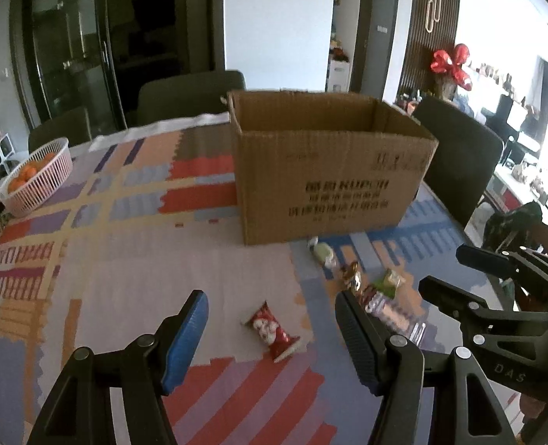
Find the depth of the surface at column 121, row 98.
[A] 69 inches [B] 33 inches [C] 48 inches
Answer: [C]
As seen in the photo, which lies farther from the camera: the surface at column 340, row 39 or the surface at column 90, row 184?
[A] the surface at column 90, row 184 [B] the surface at column 340, row 39
Answer: [B]
Please give distance of the surface at column 378, row 136 from the surface at column 121, row 98.
[A] 130 inches [B] 67 inches
Answer: [B]
In this photo, does the surface at column 187, row 177 lie less than 30 inches from the point the shot was taken from?
[A] No [B] Yes
Answer: [B]
how far away is the surface at column 278, row 433 from the surface at column 215, row 330
[A] 5 inches [B] 2 inches [C] 3 inches [D] 1 inch
Answer: [A]
Using depth, how far is the surface at column 90, row 184 from the surface at column 340, row 39?
[A] 296 inches [B] 159 inches
Answer: [B]
Work out whether the surface at column 278, row 433 or the surface at column 378, row 136 is the more distant one.
[A] the surface at column 378, row 136 [B] the surface at column 278, row 433
Answer: [A]
